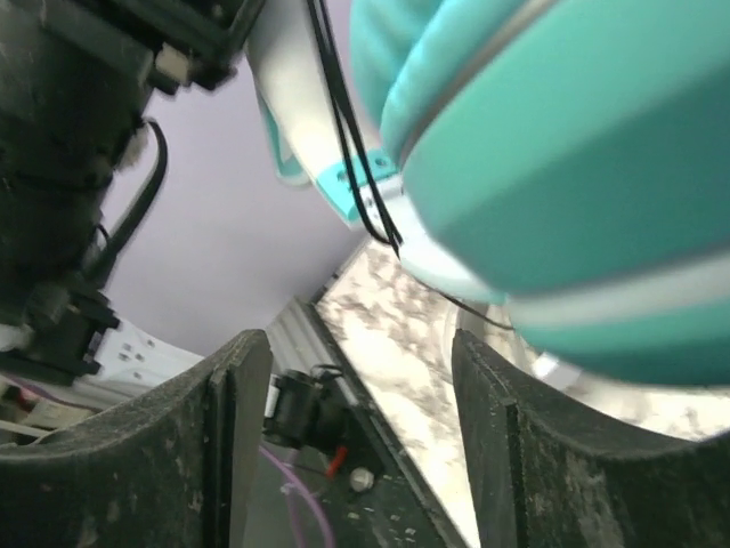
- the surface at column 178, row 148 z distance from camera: 69.8 centimeters
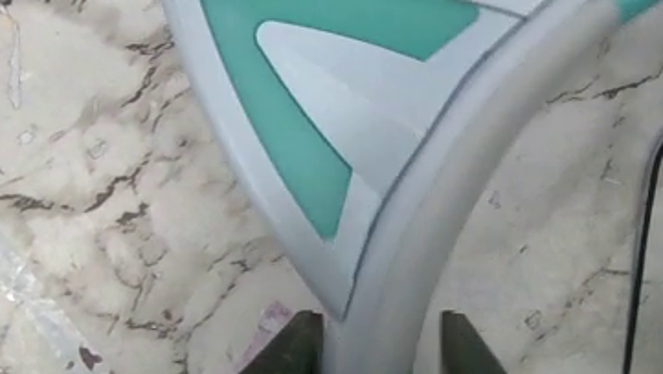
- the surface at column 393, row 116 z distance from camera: 9.0 centimeters
